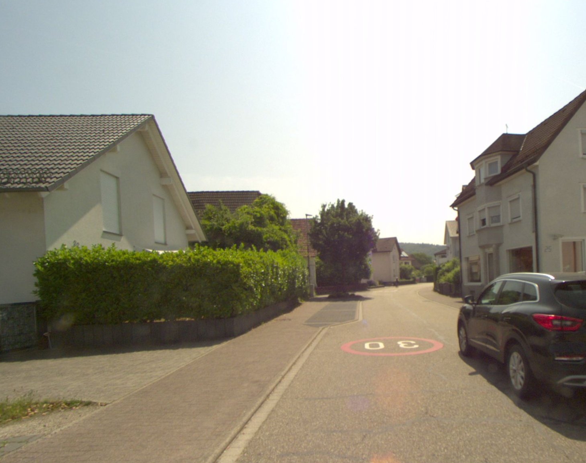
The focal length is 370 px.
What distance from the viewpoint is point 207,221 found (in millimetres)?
25578

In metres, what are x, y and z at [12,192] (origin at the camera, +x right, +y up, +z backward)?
(-6.82, 0.85, -11.19)

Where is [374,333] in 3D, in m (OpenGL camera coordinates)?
(2.57, -3.15, -10.86)

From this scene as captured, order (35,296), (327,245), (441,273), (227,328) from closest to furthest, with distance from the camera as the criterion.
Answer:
1. (227,328)
2. (35,296)
3. (327,245)
4. (441,273)

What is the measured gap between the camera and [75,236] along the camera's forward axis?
13.0 metres

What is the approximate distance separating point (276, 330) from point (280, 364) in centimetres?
510

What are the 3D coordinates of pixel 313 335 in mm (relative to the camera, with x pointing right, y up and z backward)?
(691, -3189, -11097)

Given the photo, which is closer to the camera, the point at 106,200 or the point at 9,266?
the point at 9,266

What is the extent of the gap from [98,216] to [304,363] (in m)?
9.91

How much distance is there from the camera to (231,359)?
813 cm

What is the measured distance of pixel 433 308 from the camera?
696 inches

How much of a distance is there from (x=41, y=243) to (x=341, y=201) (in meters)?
23.3

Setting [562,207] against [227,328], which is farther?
[562,207]

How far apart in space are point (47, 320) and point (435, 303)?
17.9 meters

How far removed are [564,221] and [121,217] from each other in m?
18.5

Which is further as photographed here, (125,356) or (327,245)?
(327,245)

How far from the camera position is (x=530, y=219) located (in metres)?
15.7

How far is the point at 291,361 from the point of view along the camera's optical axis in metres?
7.61

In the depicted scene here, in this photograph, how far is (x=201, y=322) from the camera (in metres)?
12.6

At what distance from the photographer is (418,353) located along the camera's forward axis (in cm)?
746

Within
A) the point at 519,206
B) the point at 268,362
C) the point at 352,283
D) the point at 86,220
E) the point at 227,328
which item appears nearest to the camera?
the point at 268,362

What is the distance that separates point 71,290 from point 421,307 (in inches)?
580

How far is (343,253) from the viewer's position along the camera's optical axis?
29.7 meters
